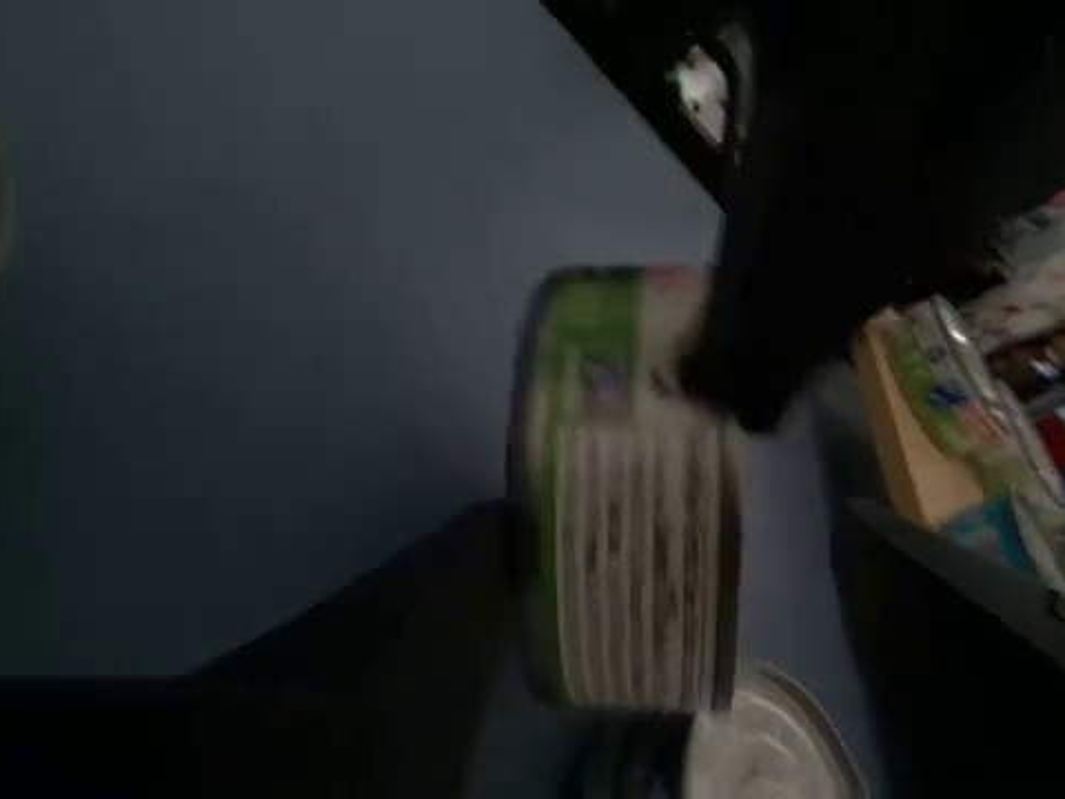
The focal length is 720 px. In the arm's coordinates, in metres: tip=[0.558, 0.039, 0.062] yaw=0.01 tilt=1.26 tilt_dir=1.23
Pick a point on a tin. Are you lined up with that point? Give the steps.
Tin: pixel (682, 622)
Going straight down, the gripper lands at: (416, 646)
Error right in the picture ≈ 0.003 m
Error up in the picture ≈ -0.014 m (measured parallel to the ground, though from here the point appears above the landing spot)
Picture right, in the arm's axes = (cos(yaw), sin(yaw)) = (cos(0.01), sin(0.01)) = (1.000, 0.010)
Picture up, in the arm's axes = (-sin(yaw), cos(yaw)) = (-0.010, 1.000)
Move = error right * picture right + error up * picture up = 0.003 * (1.000, 0.010) + (-0.014) * (-0.010, 1.000) = (0.003, -0.014) m
Goal = tip + move = (0.558, 0.039) + (0.003, -0.014) = (0.561, 0.025) m
Length of the move = sqrt(0.003^2 + (-0.014)^2) = 0.014 m
Lined up (within 0.02 m)? 0.014 < 0.02, so yes
